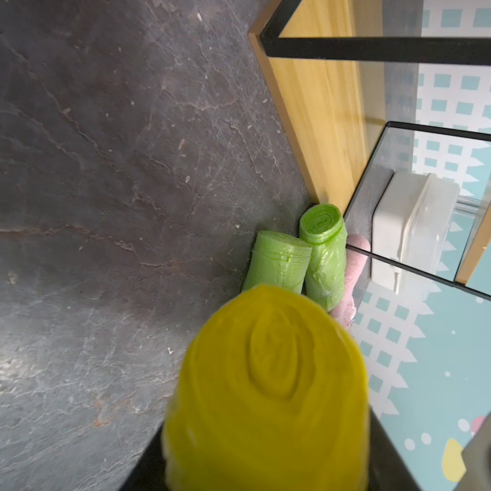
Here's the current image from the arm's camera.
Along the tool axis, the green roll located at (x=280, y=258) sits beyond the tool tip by 16.6 cm.
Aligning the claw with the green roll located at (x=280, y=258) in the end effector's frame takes 1.1 cm to the right and 5.1 cm down.
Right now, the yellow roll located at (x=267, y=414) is 3.5 cm from the gripper tips.
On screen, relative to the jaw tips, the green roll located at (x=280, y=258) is higher.
